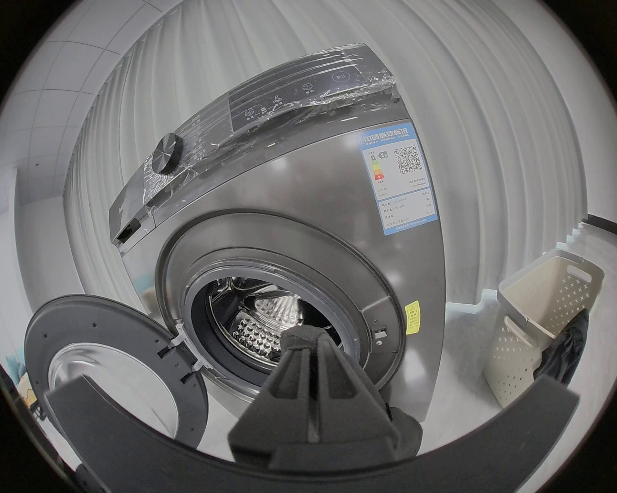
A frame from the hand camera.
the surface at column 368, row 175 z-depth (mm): 156
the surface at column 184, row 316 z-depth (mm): 266
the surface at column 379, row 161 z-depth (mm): 150
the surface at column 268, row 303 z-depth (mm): 591
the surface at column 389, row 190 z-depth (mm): 156
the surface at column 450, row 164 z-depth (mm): 484
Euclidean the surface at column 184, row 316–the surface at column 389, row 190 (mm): 395
